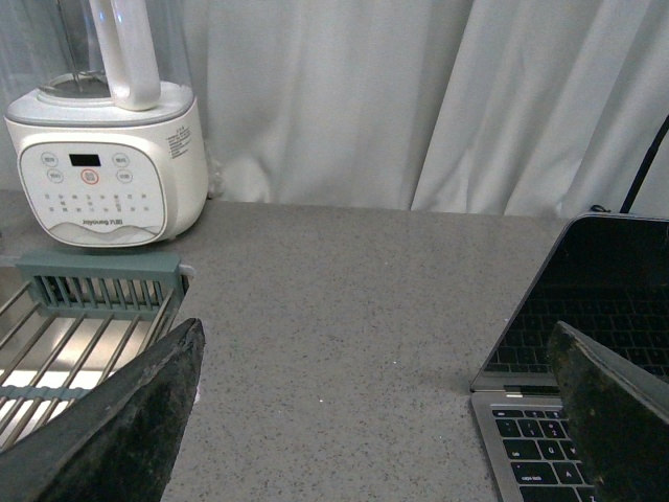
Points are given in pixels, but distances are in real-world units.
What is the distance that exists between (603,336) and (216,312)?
1.192ft

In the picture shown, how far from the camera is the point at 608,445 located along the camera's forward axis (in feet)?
0.26

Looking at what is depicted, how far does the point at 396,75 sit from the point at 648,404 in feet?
1.84

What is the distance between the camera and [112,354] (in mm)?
509

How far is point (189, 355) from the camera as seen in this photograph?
8.9cm

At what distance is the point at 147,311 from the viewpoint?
1.824 ft

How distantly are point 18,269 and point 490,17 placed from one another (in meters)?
0.68

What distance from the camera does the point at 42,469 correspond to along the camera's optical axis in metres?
0.06

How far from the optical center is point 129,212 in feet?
1.62

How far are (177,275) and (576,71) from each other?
0.59 m

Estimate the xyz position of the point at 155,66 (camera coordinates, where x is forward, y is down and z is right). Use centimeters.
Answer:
(45.7, -21.0, -19.8)

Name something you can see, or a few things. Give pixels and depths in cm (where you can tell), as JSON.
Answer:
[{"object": "white blender", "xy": [104, 156], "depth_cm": 45.5}, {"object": "grey-green dish rack", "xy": [79, 314], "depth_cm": 55.6}, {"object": "laptop", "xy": [535, 429]}]

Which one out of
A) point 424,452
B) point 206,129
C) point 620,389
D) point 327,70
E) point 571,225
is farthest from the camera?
point 206,129

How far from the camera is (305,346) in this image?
42.5cm

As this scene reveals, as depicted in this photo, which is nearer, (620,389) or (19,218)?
(620,389)

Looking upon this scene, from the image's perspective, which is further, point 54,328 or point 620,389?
point 54,328

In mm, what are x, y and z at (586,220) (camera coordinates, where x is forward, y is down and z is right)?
(224, -20, 137)

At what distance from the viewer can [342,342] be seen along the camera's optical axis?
1.419 ft
